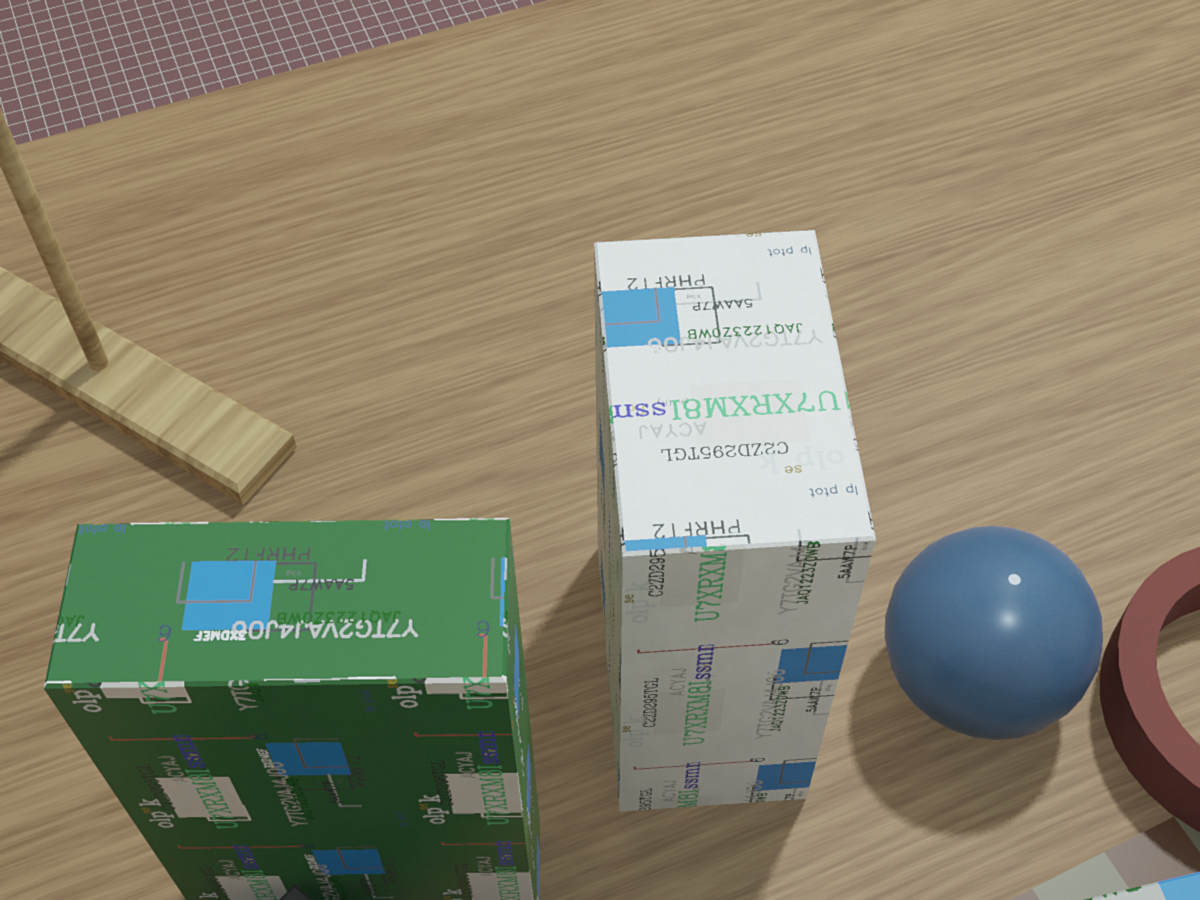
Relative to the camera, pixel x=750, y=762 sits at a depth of 0.47 metres.
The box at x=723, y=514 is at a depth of 0.37 metres.
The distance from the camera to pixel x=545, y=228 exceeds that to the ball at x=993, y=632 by 0.17 metres.
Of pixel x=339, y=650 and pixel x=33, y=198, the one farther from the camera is pixel x=33, y=198.
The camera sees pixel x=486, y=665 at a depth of 0.33 metres.
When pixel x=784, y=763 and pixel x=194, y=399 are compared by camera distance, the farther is pixel x=194, y=399.
